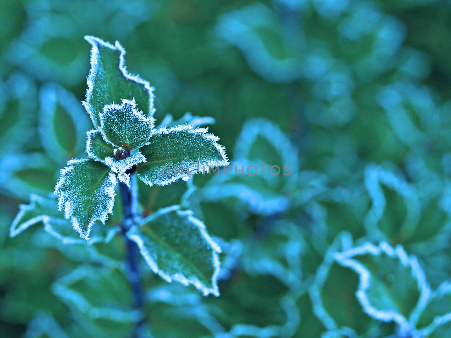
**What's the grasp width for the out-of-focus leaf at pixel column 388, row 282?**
Somewhere near 2.6 centimetres.

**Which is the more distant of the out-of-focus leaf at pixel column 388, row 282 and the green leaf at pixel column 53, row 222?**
The out-of-focus leaf is the more distant one.

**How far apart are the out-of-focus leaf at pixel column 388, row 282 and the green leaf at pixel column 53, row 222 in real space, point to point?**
The distance is about 12.2 centimetres.

